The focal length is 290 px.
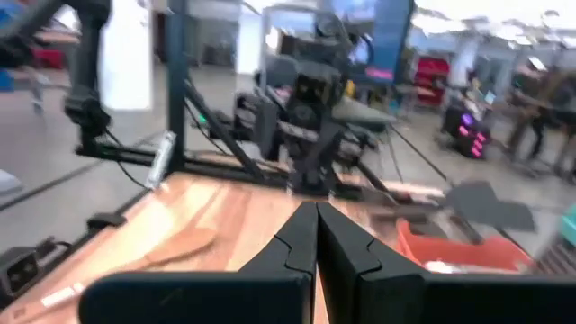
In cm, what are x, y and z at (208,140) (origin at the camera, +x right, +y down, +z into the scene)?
(-25.1, -7.0, 92.0)

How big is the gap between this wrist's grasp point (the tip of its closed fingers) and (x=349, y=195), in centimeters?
67.0

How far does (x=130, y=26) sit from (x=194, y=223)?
4.083 m

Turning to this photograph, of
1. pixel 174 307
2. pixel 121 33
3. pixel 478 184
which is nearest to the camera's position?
pixel 174 307

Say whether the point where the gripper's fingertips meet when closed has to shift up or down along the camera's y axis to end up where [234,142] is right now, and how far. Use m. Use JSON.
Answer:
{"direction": "up", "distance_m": 0.071}

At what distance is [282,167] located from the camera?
34.63 inches

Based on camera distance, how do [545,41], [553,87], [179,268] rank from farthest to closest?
1. [545,41]
2. [553,87]
3. [179,268]

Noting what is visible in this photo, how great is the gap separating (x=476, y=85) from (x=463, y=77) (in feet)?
0.783

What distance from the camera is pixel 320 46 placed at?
1.329ft

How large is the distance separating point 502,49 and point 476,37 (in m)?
0.441

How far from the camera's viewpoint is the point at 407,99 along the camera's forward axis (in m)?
5.226

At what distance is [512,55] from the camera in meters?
4.589

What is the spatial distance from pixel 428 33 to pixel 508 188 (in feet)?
9.065

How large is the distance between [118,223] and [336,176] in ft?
1.688

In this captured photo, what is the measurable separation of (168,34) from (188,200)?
1.232 ft

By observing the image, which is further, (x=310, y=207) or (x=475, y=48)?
(x=475, y=48)

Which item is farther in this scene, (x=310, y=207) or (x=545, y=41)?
(x=545, y=41)

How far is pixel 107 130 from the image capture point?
813mm

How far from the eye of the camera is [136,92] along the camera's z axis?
157.80 inches

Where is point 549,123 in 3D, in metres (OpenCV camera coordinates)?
(3.777, -0.571, 4.215)

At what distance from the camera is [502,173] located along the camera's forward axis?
4.016 meters

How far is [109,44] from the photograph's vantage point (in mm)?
3715

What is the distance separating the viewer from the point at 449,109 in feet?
16.012

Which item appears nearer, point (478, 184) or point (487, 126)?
point (478, 184)

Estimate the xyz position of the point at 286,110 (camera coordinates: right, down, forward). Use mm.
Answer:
(-2, -71, 393)

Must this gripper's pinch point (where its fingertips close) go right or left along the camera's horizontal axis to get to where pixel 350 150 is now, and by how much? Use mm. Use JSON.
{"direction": "right", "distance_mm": 74}

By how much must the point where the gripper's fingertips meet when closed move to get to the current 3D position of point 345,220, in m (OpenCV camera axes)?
(0.006, -0.002, -0.025)
